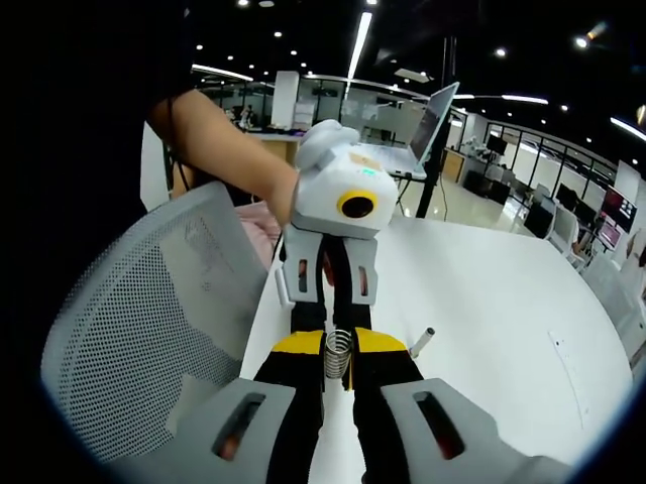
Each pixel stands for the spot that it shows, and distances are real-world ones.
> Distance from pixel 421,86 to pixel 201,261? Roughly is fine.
about 6334 mm
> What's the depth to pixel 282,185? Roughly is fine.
about 230 mm
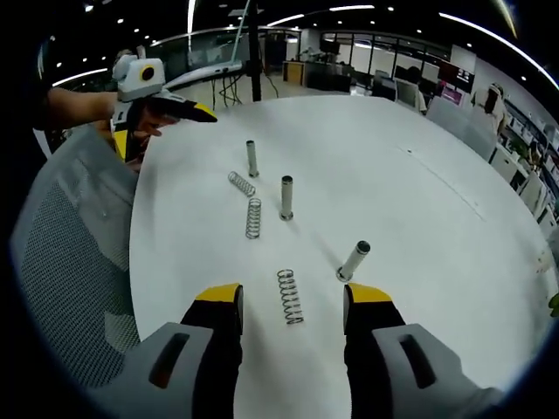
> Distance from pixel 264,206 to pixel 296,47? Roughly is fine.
about 5964 mm
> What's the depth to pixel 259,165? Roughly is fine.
about 303 mm
